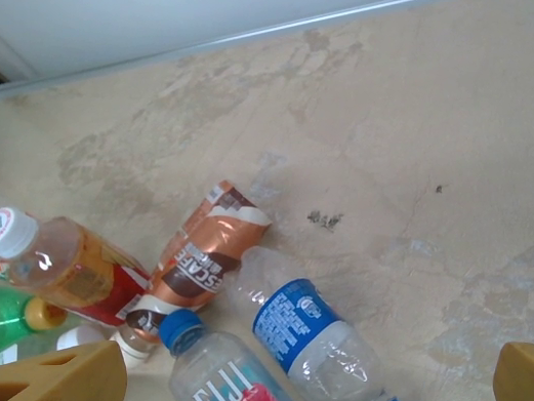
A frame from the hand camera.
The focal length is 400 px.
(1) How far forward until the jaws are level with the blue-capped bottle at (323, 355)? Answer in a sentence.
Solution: The forward distance from the fingertips along the gripper's pointing direction to the blue-capped bottle at (323, 355) is 4.5 inches.
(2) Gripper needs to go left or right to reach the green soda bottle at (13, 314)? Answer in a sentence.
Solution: Relative to my fingers, the green soda bottle at (13, 314) is on my left.
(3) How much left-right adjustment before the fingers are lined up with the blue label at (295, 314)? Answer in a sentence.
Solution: Taken left-right from the claw, the blue label at (295, 314) is located 0.4 inches left.
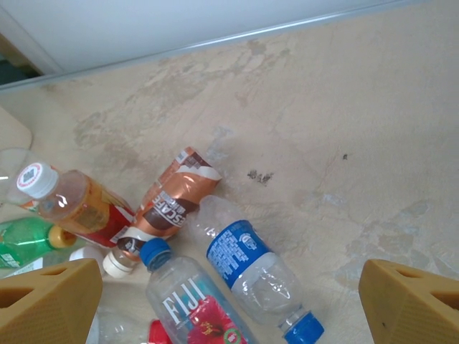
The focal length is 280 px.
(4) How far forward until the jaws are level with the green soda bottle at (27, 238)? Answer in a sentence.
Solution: The forward distance from the fingertips along the gripper's pointing direction to the green soda bottle at (27, 238) is 7.6 inches.
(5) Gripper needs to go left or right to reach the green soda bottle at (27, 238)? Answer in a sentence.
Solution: Relative to my fingers, the green soda bottle at (27, 238) is on my left.
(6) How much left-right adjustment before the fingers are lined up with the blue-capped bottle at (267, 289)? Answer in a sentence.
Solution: Taken left-right from the claw, the blue-capped bottle at (267, 289) is located 1.2 inches right.
